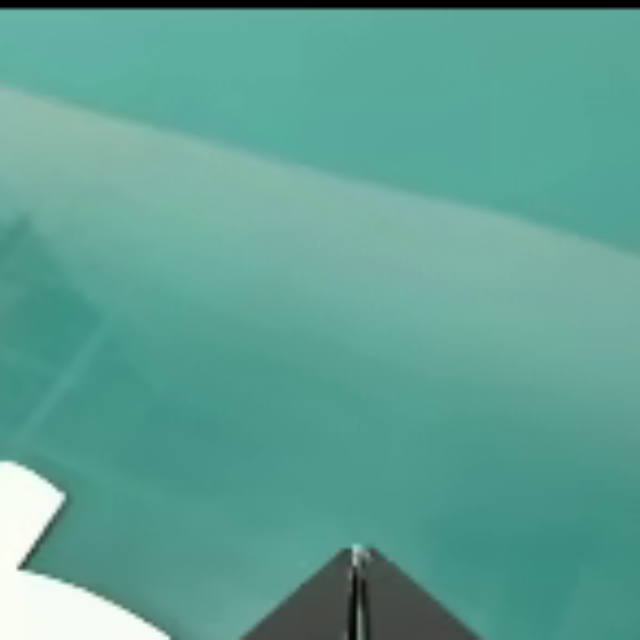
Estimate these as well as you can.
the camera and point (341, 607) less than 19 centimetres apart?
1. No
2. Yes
2. Yes
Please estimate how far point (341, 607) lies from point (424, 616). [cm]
1.3 centimetres
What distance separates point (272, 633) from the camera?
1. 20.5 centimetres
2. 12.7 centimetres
2. 12.7 centimetres
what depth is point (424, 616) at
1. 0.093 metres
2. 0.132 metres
2. 0.132 metres
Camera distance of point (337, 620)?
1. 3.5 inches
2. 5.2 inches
2. 5.2 inches
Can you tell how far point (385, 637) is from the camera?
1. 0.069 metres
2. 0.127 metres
2. 0.127 metres
